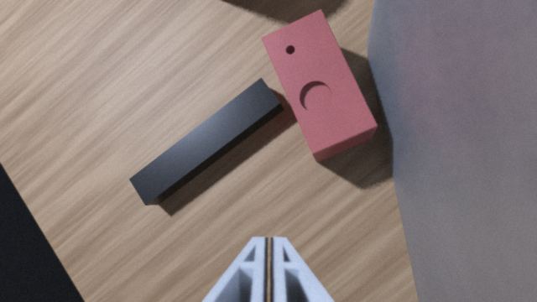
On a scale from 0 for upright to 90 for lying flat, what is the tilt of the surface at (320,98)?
90 deg
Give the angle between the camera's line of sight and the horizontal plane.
77 deg
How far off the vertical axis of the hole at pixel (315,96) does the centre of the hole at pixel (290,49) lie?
31 mm
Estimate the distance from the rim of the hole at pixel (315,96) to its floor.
4 mm
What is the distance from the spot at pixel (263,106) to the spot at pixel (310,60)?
45 mm
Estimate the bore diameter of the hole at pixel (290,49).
5 mm
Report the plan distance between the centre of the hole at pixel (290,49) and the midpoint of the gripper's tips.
102 mm
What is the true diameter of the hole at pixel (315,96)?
18 mm
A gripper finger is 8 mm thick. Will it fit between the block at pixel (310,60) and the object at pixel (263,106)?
No
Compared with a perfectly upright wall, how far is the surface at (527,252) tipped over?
0 deg
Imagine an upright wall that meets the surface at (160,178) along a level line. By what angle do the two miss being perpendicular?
0 deg
